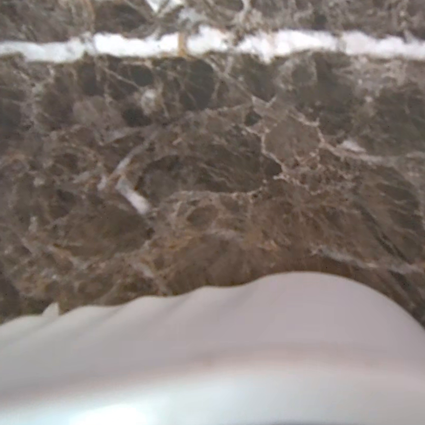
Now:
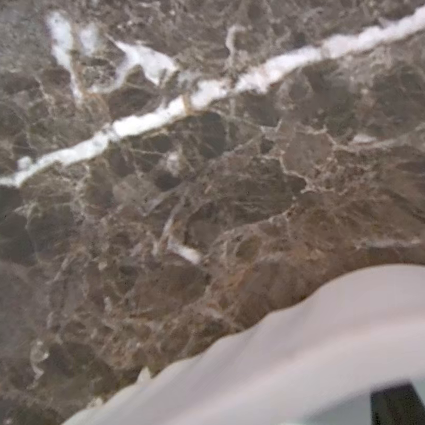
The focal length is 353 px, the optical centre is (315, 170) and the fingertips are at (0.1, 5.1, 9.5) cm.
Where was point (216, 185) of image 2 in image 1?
[187, 139]
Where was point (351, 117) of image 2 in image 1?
[347, 121]
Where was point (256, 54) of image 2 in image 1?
[270, 19]
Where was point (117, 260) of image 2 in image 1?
[57, 182]
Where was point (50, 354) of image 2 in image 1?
out of view
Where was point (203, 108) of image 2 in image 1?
[197, 55]
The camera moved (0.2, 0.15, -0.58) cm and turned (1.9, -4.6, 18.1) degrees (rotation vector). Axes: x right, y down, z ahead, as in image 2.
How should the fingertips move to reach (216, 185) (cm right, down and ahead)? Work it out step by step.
Same point in image 1: (187, 139)
Lens distortion: small
With the camera's turn undone = (187, 139) rotated by (-1.9, 4.6, -18.1) degrees = (216, 187)
Shift in y = 187 - 185 = 2 px, too small to triangulate
Depth by eye ≈ 10.7 cm
Right of the camera = (x - centre x) * depth / focal length = (216 - 315) * 10.7 / 353 = -3.0 cm
Down from the camera = (y - centre y) * depth / focal length = (185 - 170) * 10.7 / 353 = 0.5 cm
Offset = (right, down, depth) - fingertips = (-3.0, 0.5, 10.7) - (0.1, 5.1, 9.5) = (-3.1, -4.6, 1.2) cm
Between the fingers? no
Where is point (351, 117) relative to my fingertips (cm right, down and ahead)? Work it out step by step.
Same point in image 1: (347, 121)
Lens distortion: small
With the camera's turn undone = (347, 121) rotated by (-1.9, 4.6, -18.1) degrees = (360, 120)
Shift in x = 360 - 351 = 9 px, too small to triangulate
Depth by eye ≈ 10.4 cm
Right of the camera = (x - centre x) * depth / focal length = (351 - 315) * 10.4 / 353 = 1.1 cm
Down from the camera = (y - centre y) * depth / focal length = (117 - 170) * 10.4 / 353 = -1.6 cm
Offset = (right, down, depth) - fingertips = (1.1, -1.6, 10.4) - (0.1, 5.1, 9.5) = (1.0, -6.7, 0.9) cm
Between the fingers? no
